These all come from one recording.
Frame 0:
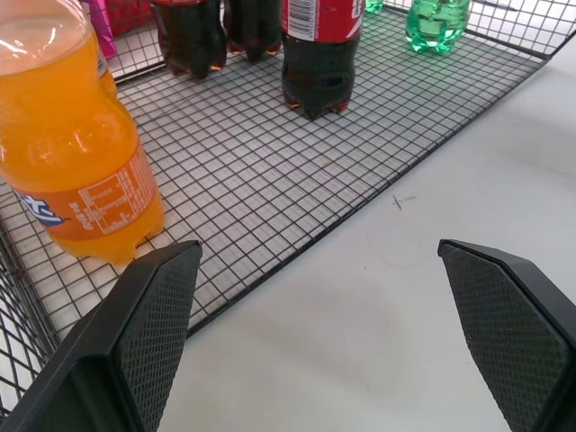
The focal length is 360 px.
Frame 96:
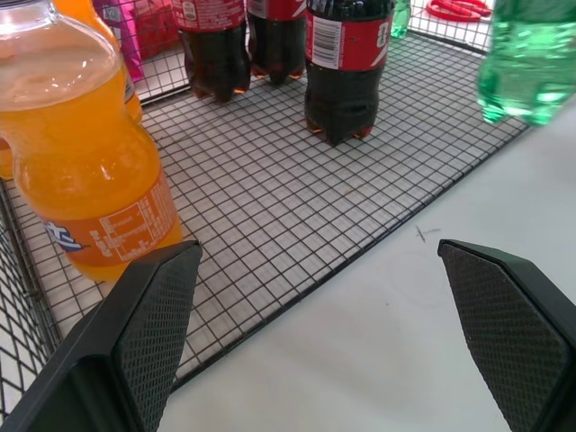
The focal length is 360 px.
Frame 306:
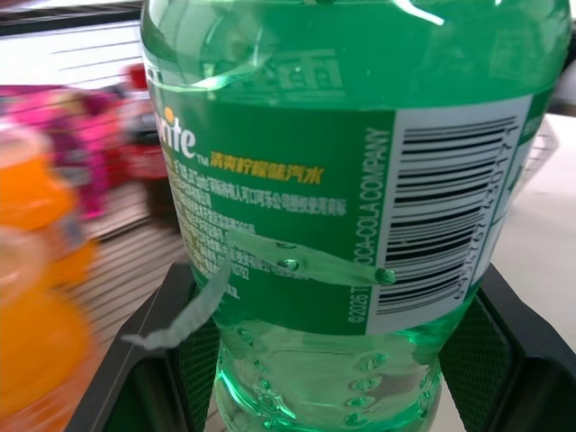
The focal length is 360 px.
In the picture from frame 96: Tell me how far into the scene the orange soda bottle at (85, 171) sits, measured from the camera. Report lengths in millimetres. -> 148
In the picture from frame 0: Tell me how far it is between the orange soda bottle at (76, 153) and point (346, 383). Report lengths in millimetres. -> 157
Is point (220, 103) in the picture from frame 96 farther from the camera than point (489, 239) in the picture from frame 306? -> yes
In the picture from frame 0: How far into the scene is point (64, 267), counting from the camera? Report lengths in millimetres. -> 205
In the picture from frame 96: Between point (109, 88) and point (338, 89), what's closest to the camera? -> point (109, 88)
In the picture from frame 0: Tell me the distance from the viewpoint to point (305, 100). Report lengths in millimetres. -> 284
